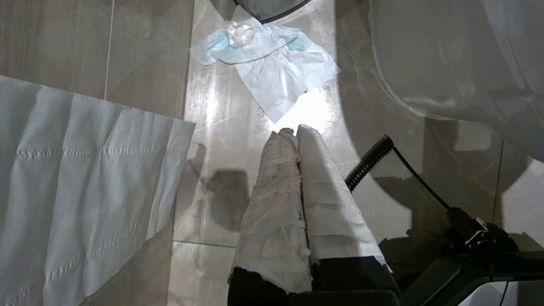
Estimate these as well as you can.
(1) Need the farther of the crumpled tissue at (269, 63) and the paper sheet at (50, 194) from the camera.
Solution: crumpled tissue
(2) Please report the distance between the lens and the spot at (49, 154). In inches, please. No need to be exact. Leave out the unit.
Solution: 5
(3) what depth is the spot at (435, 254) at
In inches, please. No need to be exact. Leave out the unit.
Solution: 24
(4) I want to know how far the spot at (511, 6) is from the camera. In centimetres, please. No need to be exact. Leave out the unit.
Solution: 22
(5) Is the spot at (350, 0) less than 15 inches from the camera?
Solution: no
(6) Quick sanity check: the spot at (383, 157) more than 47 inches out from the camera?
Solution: no
